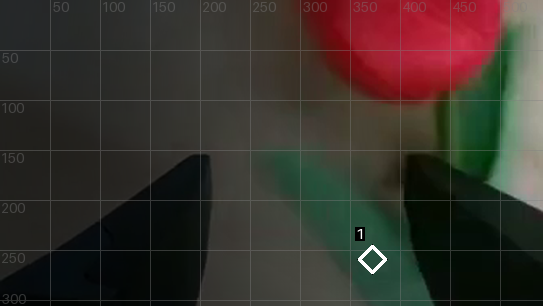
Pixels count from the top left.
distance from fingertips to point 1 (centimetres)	2.8
